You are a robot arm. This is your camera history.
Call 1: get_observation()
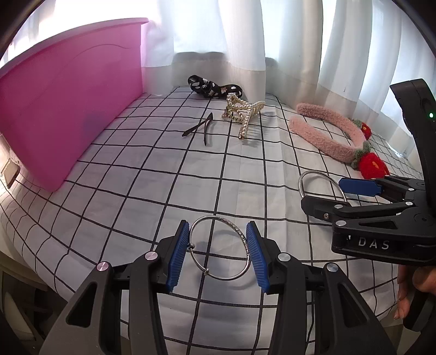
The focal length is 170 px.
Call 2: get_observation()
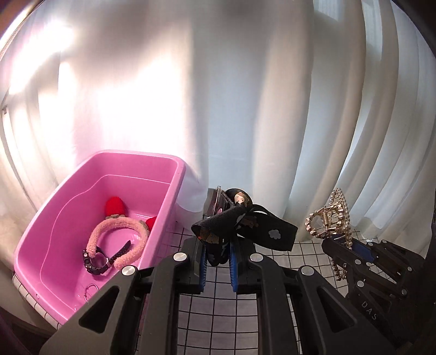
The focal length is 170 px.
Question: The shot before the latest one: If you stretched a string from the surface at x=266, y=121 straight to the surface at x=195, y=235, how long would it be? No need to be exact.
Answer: 213mm.

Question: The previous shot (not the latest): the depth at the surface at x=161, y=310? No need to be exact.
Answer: 92mm.

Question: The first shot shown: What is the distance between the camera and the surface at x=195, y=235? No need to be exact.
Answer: 134mm.

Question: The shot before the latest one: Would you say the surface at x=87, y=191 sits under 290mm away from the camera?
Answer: Yes.

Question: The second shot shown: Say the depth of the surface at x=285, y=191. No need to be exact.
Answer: 309mm.

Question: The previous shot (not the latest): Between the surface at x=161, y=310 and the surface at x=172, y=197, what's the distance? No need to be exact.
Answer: 104mm.

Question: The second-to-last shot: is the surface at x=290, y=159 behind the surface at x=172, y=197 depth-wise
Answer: Yes.

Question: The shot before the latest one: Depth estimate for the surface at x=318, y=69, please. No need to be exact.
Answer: 211mm.

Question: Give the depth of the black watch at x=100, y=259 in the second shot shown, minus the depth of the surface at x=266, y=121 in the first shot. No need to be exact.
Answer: 40mm.

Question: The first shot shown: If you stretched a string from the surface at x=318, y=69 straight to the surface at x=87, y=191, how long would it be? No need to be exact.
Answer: 408mm.

